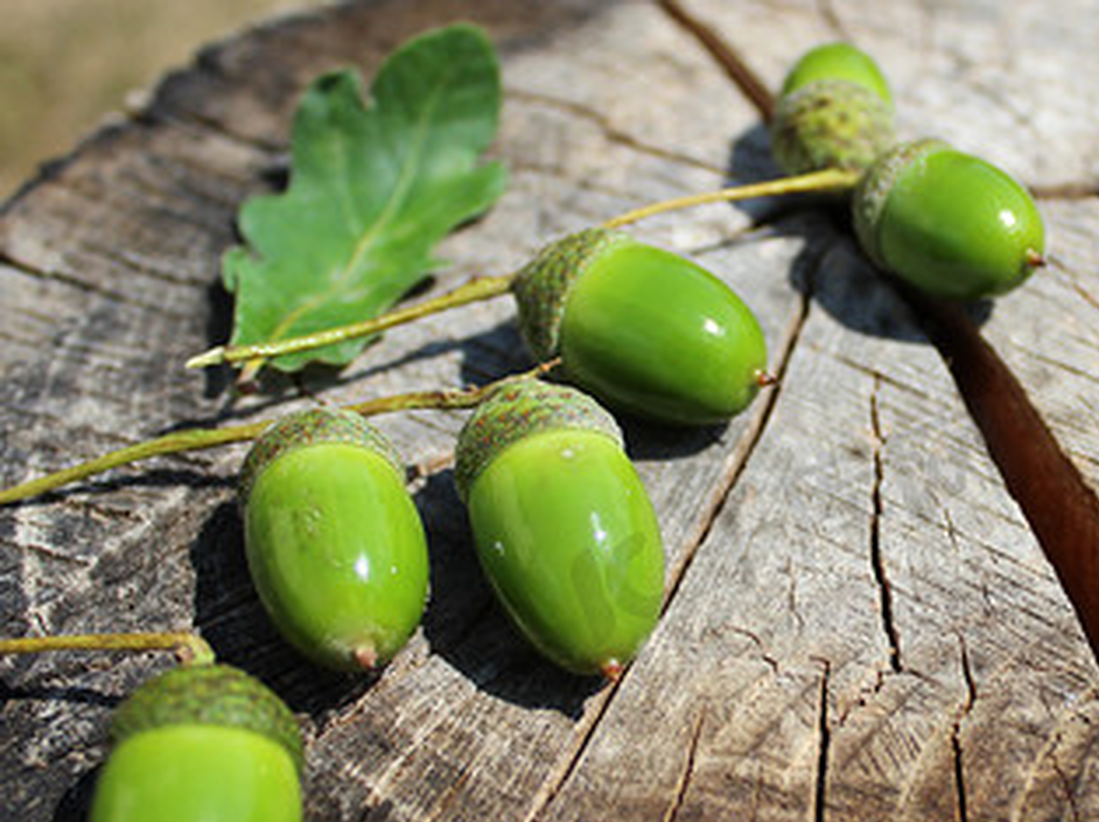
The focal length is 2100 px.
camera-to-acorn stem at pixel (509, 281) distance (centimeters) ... 24.0
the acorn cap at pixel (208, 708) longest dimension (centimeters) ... 1.6
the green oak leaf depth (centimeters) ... 26.7
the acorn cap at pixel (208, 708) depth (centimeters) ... 19.2
